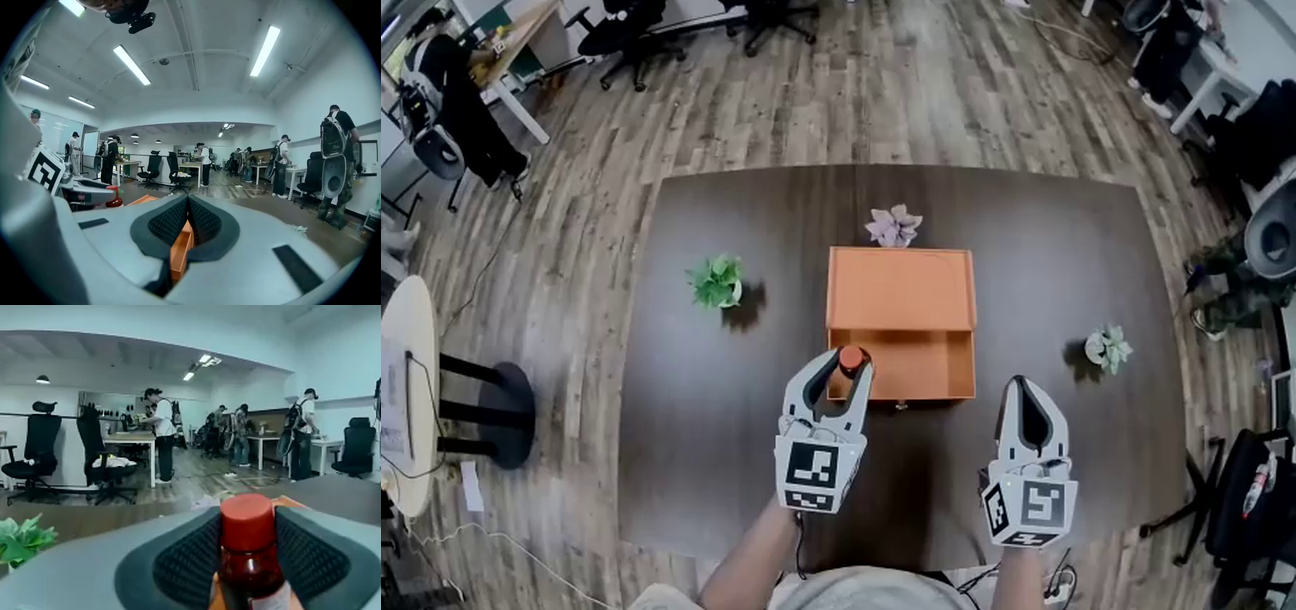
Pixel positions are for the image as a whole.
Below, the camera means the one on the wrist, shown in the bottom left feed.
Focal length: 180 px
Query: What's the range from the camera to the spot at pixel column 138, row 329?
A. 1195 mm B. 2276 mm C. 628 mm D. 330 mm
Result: B
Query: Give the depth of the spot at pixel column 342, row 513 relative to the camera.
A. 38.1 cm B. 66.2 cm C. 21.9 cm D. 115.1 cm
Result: A
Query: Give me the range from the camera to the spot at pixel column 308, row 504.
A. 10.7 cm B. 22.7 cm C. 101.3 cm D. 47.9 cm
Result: D
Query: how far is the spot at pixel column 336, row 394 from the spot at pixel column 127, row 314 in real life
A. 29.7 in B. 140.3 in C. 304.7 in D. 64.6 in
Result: B
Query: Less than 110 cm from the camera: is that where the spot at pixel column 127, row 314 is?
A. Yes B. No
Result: B
